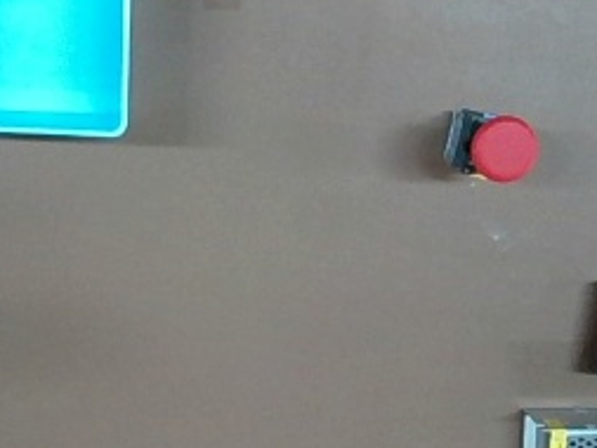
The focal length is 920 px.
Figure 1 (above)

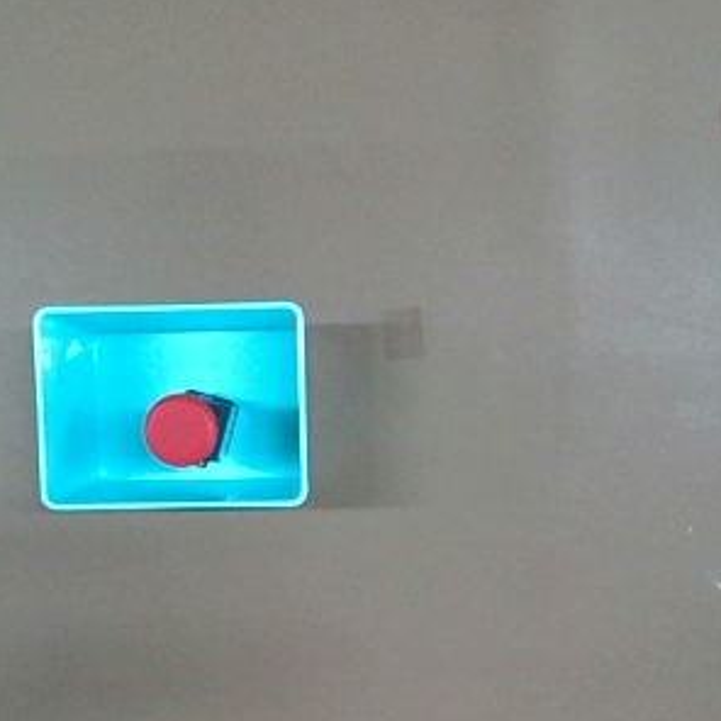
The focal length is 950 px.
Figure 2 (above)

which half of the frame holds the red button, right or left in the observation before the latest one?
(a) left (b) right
(b)

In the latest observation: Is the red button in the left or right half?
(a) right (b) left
(b)

